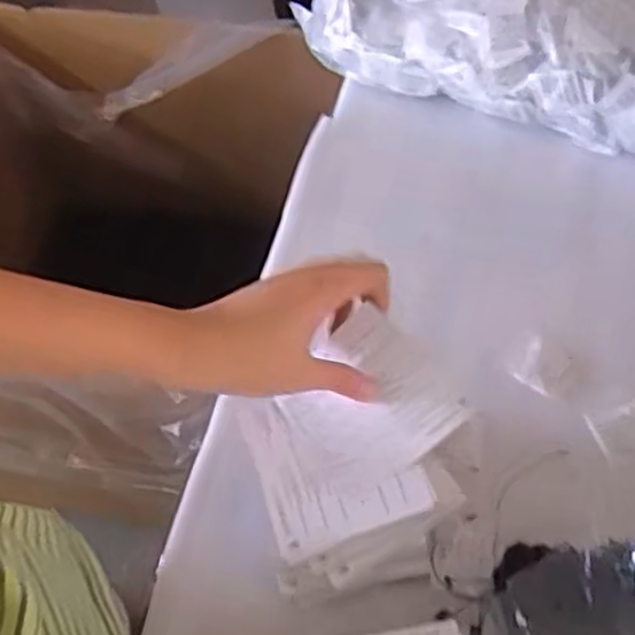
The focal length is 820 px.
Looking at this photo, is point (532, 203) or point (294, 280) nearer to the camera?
point (294, 280)

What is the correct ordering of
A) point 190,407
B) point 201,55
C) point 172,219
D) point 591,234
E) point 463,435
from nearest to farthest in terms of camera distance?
point 463,435 < point 591,234 < point 190,407 < point 201,55 < point 172,219

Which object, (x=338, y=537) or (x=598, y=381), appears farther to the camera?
(x=598, y=381)

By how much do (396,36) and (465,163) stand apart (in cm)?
12.2

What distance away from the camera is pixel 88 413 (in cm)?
92.2

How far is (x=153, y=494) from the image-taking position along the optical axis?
1.080 m

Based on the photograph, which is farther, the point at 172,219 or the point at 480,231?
the point at 172,219

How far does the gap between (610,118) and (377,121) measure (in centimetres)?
20.6

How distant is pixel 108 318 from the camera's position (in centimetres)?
43.3

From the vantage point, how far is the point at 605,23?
24.64 inches

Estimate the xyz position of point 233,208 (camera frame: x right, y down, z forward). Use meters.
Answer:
(-0.137, -0.186, 1.394)

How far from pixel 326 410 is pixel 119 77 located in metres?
0.838

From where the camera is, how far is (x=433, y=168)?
27.53 inches

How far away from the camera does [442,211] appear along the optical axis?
674 millimetres

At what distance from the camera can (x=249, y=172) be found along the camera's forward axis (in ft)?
4.301

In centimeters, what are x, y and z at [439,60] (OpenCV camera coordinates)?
(10.4, -21.9, 68.1)

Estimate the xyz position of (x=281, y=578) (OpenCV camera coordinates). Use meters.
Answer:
(-0.020, 0.158, 0.504)

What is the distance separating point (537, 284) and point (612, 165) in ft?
0.434

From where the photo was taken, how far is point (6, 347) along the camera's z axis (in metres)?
0.418

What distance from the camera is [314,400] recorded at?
50.2cm

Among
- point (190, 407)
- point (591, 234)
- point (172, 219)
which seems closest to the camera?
point (591, 234)

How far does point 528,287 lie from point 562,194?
0.093 m

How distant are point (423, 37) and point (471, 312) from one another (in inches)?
10.04
